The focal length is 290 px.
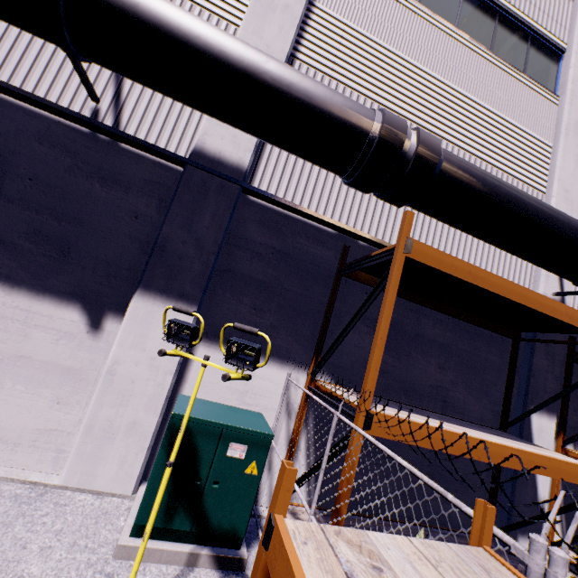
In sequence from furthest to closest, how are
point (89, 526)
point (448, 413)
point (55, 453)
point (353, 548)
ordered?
point (448, 413) > point (55, 453) > point (89, 526) > point (353, 548)

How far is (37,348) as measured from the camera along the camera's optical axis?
414cm

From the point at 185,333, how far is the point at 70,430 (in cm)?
303

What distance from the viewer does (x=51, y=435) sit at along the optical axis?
409 centimetres

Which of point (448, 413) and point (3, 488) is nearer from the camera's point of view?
point (3, 488)

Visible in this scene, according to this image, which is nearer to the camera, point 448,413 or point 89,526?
point 89,526

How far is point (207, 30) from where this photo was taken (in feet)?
11.9

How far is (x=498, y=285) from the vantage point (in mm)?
4062

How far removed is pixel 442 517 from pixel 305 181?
705cm

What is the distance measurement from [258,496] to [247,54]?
6523 millimetres

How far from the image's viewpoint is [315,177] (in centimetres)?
561

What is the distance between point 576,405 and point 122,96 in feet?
37.8

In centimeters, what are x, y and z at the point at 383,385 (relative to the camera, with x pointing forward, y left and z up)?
(557, -182, -185)

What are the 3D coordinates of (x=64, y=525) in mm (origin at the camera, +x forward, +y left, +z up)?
(3355, 2606, -2742)

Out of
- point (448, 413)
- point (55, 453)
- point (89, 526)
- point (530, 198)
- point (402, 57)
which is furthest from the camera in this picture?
point (402, 57)

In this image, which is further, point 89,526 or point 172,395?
point 172,395

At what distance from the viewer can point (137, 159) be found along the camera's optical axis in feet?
15.6

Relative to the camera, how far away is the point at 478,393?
20.2 ft

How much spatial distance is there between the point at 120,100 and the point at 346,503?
21.8ft

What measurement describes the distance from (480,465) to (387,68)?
870 centimetres

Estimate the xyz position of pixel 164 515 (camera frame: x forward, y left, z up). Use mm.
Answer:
(3318, 1426, -2598)

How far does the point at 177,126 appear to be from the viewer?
196 inches

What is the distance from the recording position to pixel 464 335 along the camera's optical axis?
20.4ft
